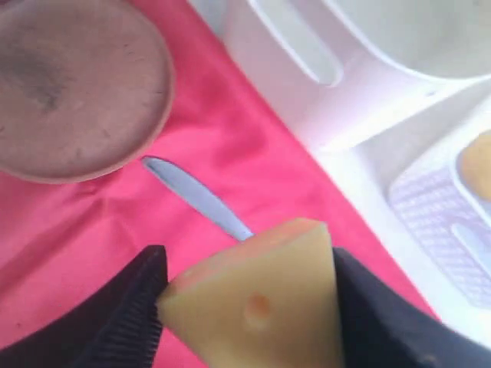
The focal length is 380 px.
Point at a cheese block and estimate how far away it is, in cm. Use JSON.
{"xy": [256, 306], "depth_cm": 8.8}
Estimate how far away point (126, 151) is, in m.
0.268
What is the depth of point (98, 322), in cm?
7.5
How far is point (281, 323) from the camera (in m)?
0.075
